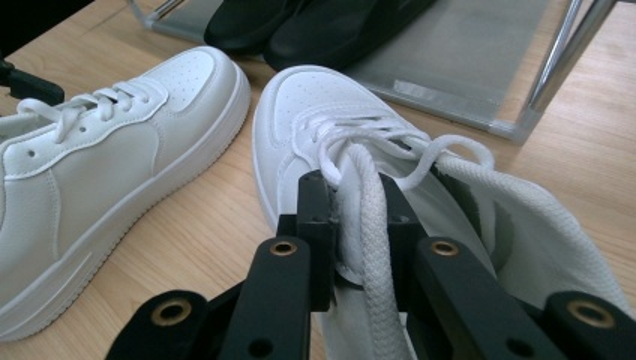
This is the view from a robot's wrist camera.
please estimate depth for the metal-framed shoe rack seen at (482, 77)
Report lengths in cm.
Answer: 28.8 centimeters
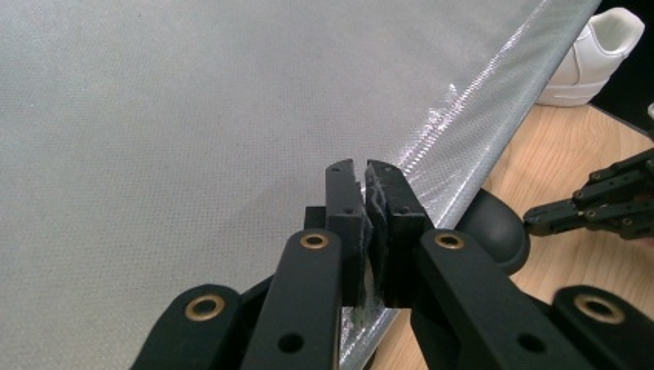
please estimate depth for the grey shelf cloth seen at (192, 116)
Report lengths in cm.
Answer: 15.9 centimeters
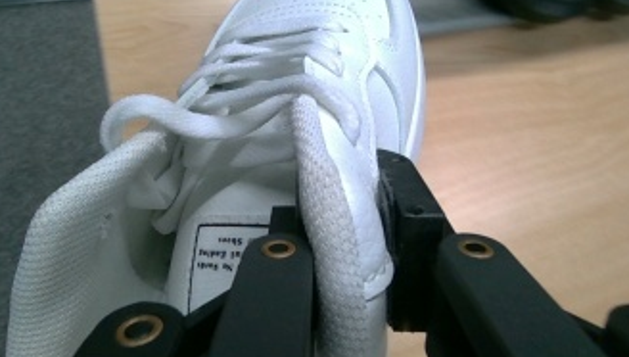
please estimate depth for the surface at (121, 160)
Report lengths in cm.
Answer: 9.9 centimeters
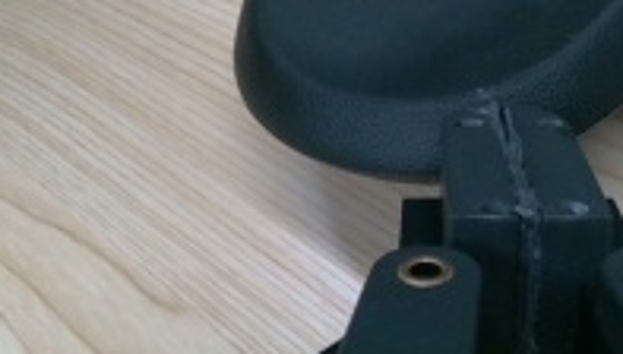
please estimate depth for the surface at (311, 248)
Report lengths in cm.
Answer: 15.3 centimeters
